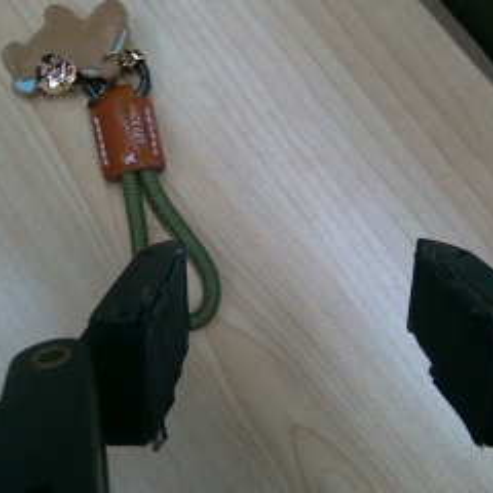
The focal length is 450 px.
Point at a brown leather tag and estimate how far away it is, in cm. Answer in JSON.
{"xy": [122, 114], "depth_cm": 17.7}
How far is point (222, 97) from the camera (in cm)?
19.3
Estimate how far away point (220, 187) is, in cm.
18.7
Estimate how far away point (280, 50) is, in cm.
19.6
